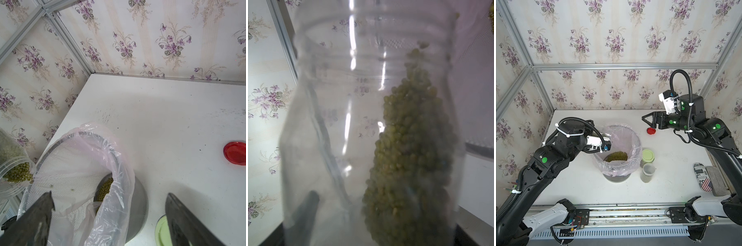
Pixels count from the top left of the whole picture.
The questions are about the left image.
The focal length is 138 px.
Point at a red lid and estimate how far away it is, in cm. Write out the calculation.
Location: (239, 152)
Endpoints: (237, 164), (242, 141)
Span in pixels = √((242 − 237)² + (164 − 141)²) = 24 px
Physical span ≈ 6.2 cm
Depth = focal length × physical span / span in pixels = 138 × 6.2 / 24 = 35.6 cm
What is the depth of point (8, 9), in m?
0.548
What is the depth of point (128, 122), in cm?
59.4
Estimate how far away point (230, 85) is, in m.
0.480
